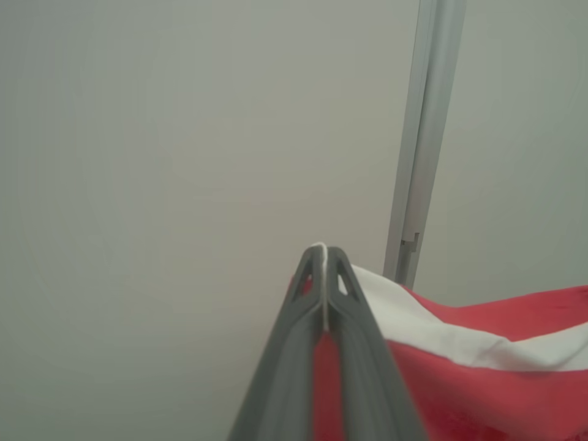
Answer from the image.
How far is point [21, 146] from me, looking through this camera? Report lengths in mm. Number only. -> 288
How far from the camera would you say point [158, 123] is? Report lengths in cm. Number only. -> 32.1
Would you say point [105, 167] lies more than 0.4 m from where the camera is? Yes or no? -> no
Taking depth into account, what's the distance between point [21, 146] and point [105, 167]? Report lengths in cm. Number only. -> 6.6
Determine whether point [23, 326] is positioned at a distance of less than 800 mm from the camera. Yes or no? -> yes
